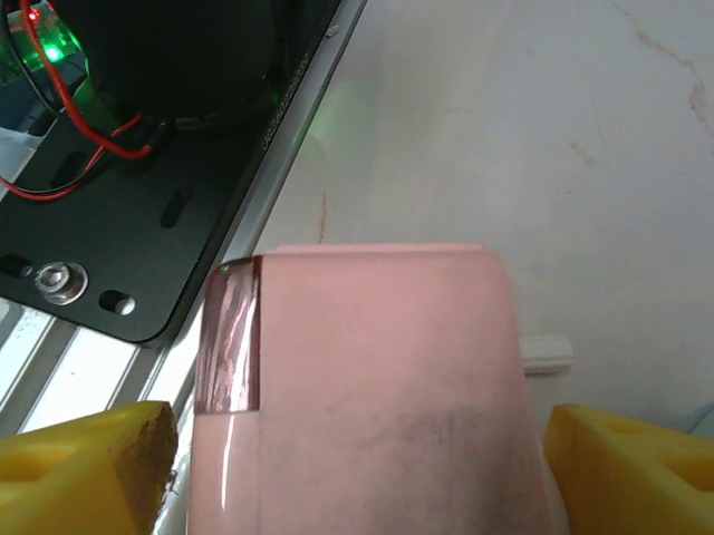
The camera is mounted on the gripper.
Estimate the camera's range to the case at x=368, y=390. Give it in cm. 8.1
Find which of the spot at x=614, y=100 and the spot at x=196, y=478 lies farther from the camera. spot at x=614, y=100
Need the farther of the spot at x=81, y=328 and the spot at x=227, y=361 from the camera. spot at x=81, y=328
What's the range from the camera to the spot at x=560, y=55? Give it in cm. 18.1
What is the distance between the camera and the spot at x=267, y=161? Give it in cm. 15.9
